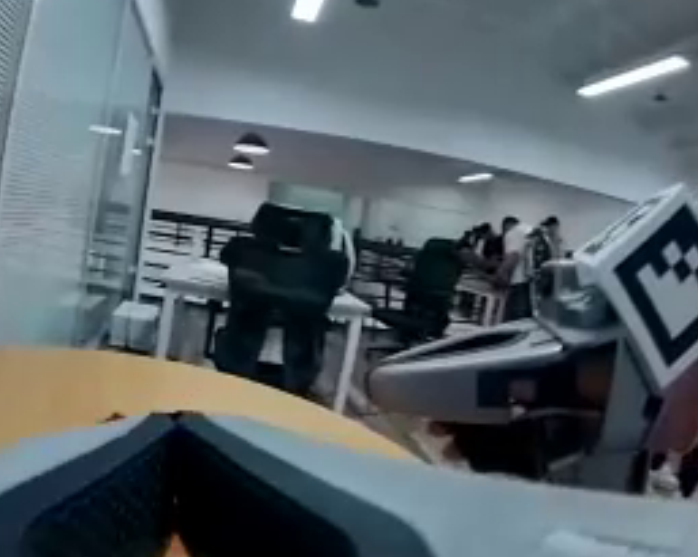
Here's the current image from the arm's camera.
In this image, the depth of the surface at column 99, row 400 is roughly 1.9 ft.
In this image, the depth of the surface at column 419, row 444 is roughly 7.9 ft.
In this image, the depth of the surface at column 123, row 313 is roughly 8.5 ft.
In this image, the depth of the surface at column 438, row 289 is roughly 11.9 ft.
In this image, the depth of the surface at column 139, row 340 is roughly 8.6 ft.
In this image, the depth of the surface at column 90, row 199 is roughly 6.2 ft.
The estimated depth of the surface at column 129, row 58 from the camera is 7.0 ft.
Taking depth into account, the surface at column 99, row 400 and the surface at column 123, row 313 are 7.6 ft apart.
